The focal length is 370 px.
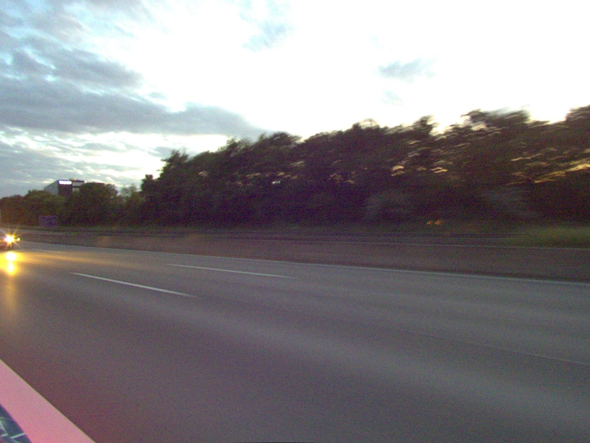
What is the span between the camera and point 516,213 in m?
33.2

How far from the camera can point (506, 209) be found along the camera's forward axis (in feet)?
109

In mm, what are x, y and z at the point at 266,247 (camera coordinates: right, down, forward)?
(-1351, 1170, 17137)

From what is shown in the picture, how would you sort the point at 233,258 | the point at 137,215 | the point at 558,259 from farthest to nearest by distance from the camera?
the point at 137,215, the point at 233,258, the point at 558,259

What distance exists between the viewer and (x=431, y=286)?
8.97 meters

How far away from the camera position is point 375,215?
134 ft

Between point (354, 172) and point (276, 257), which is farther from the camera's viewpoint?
point (354, 172)

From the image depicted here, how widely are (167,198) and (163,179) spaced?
20.1ft

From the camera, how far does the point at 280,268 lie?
1326cm

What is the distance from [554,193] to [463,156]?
9.21 m

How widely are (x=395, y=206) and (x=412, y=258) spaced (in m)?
27.0

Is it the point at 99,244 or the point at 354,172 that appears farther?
the point at 354,172

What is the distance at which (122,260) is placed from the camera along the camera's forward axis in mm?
16402

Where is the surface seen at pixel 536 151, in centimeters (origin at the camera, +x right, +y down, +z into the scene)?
(2273, -643, 3566)

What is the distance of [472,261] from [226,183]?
1932 inches

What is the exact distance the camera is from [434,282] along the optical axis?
31.3 feet

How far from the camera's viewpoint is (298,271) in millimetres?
12161

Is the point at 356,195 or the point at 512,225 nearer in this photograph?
the point at 512,225

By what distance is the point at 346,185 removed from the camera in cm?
4422

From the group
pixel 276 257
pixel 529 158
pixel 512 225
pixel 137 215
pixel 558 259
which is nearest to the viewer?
pixel 558 259

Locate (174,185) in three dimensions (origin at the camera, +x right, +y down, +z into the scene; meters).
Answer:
(-22.54, -6.52, 67.53)

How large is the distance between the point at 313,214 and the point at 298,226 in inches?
100

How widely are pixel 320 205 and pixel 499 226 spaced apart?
1954cm
